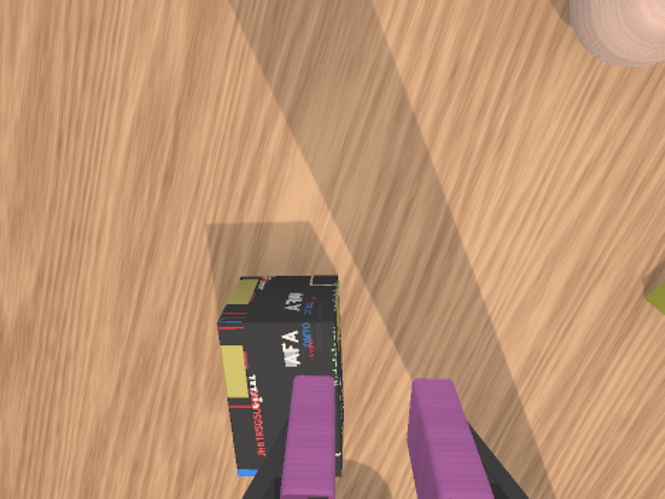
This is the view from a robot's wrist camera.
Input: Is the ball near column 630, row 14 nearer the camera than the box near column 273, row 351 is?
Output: Yes.
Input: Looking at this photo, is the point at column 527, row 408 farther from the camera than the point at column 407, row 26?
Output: Yes.
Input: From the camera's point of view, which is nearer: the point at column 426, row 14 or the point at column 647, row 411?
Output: The point at column 426, row 14.
